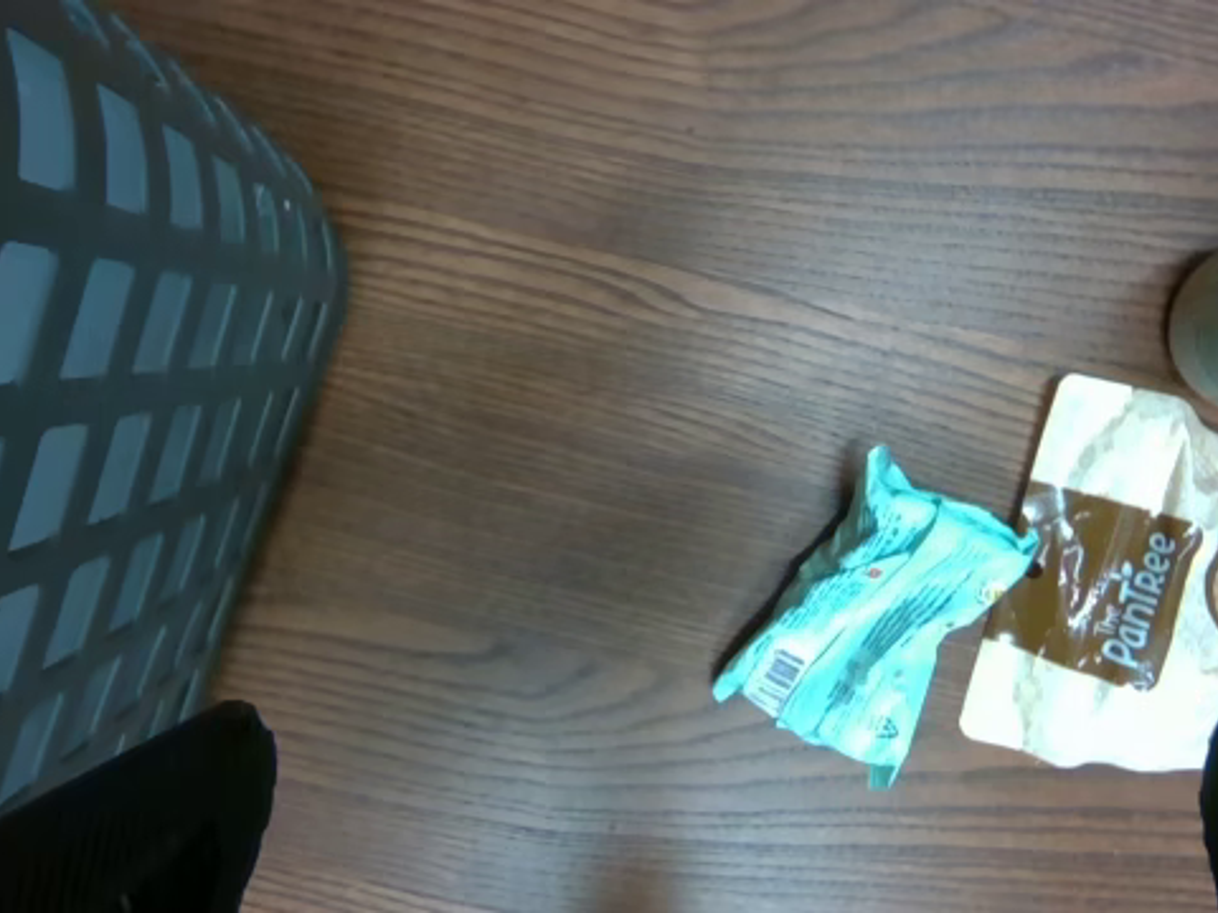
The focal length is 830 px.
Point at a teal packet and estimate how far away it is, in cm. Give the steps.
Pixel: (919, 561)
Edges: (800, 737), (949, 501)
Apparent size = sqrt((949 - 800)**2 + (737 - 501)**2) = 279 px
Actual size ~ 11.2 cm
Distance from the camera = focal length * actual size / apparent size = 830 * 11.2 / 279 = 33.3 cm
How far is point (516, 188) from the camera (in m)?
0.320
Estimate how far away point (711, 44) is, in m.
0.314
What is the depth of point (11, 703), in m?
0.179
